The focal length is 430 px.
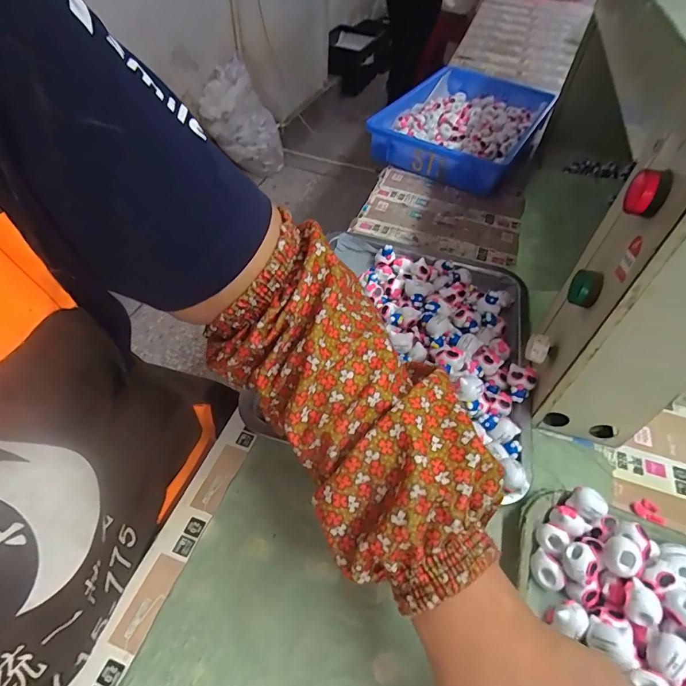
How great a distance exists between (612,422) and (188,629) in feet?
1.220

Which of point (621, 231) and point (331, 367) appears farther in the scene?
point (621, 231)

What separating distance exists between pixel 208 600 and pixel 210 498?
72mm

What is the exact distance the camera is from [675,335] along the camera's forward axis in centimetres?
29.9

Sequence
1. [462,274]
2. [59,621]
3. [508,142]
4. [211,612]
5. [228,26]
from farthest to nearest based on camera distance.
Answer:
[228,26] → [508,142] → [462,274] → [211,612] → [59,621]

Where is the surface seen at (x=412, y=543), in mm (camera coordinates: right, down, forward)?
(34, 98, 209)

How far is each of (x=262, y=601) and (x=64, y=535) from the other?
142 mm

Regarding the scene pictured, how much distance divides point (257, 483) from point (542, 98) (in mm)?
897

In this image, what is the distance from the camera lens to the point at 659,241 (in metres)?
0.250

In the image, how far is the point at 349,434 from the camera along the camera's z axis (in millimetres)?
241

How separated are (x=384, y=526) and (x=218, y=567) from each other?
0.169 m

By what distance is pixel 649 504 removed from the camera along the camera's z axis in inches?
14.27

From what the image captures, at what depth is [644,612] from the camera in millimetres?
274

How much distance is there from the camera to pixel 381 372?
0.248 meters

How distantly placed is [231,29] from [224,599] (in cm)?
229.3

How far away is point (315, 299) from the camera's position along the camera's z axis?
254mm

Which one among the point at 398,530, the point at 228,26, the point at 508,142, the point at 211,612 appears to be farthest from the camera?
the point at 228,26

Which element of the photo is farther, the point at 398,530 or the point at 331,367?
the point at 331,367

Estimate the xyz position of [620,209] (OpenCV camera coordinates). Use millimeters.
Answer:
(187, -90, 288)

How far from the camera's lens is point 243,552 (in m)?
0.321

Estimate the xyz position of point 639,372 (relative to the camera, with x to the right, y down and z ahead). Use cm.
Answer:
(22.9, 2.2, 32.9)

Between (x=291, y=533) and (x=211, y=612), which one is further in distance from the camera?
(x=291, y=533)

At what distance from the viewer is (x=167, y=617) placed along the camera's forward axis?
0.951 feet
